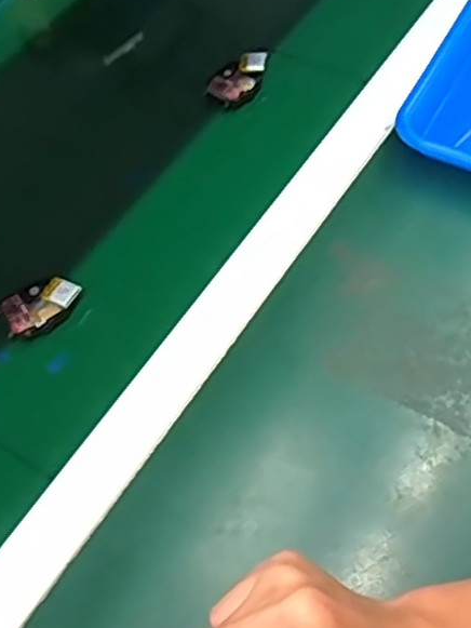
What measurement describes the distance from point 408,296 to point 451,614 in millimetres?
224

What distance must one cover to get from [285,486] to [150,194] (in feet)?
0.98

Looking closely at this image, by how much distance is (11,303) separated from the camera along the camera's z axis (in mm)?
482

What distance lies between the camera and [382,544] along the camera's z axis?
37.3 cm

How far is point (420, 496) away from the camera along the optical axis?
15.10 inches

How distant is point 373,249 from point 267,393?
138 mm

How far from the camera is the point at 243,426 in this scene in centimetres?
42.1

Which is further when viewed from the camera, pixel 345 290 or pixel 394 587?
pixel 345 290

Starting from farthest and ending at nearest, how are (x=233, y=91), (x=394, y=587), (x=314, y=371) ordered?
(x=233, y=91)
(x=314, y=371)
(x=394, y=587)

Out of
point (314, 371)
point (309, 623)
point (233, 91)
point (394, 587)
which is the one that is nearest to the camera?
point (309, 623)

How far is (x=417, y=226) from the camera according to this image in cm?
50.0

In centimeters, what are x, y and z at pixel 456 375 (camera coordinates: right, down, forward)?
(14.2, 4.0, 42.4)

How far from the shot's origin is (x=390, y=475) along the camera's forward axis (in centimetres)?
39.3

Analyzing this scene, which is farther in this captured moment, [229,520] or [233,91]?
[233,91]

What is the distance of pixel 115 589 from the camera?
1.199ft

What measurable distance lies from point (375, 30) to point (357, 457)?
0.59 metres

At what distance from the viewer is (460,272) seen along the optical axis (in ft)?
1.54

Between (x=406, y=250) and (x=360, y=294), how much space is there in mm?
56

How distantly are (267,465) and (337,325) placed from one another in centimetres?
10.7

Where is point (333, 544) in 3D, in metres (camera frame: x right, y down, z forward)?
(0.057, 0.134, 0.377)

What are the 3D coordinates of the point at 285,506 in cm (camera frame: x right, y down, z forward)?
(3.0, 11.5, 39.1)

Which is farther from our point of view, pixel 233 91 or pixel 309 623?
pixel 233 91

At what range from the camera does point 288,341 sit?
1.464ft
